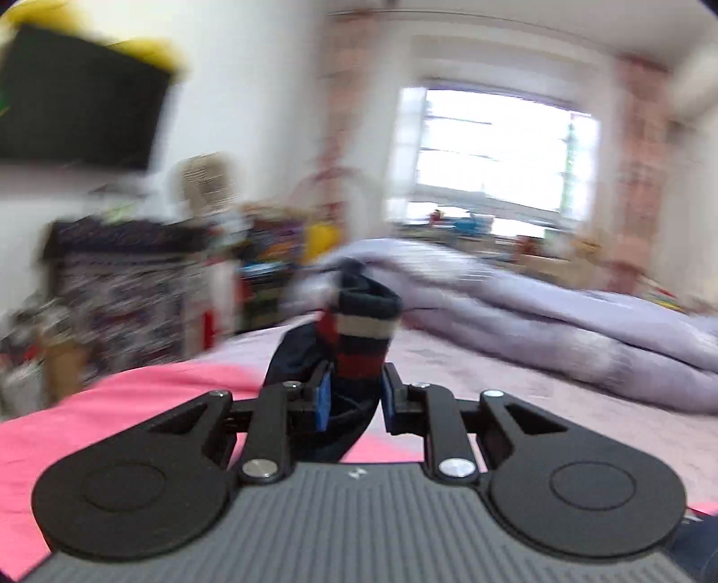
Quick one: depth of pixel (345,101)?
The camera is 225.5 cm from pixel (345,101).
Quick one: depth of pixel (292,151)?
The camera is 227.1 cm from pixel (292,151).
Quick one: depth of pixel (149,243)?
The camera is 110.1 cm from pixel (149,243).
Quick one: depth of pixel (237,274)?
The camera is 158.4 cm from pixel (237,274).
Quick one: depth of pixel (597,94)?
The camera is 176.4 cm from pixel (597,94).
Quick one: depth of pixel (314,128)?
The camera is 236.9 cm from pixel (314,128).
